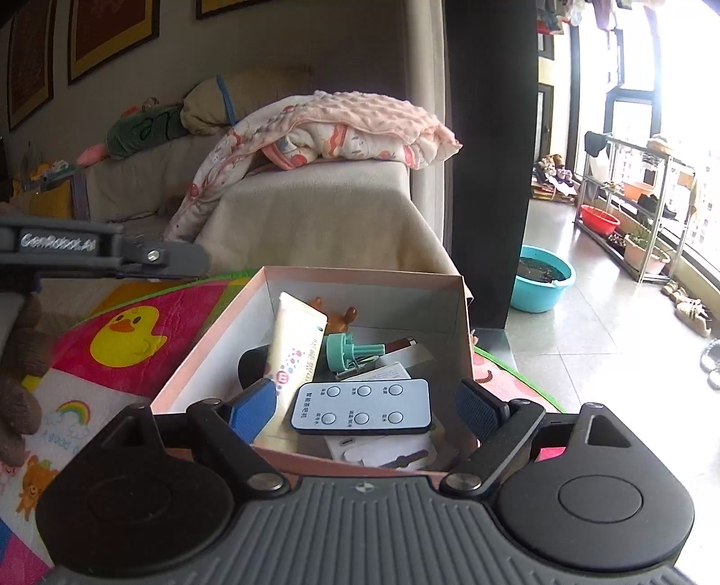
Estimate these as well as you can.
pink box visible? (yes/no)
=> Yes.
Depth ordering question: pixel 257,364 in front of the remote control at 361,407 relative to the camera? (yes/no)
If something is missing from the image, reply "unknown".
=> No.
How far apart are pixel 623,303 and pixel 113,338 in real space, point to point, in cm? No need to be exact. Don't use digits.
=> One hundred eighty-two centimetres.
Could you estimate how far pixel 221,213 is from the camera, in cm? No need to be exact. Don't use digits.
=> Forty centimetres.
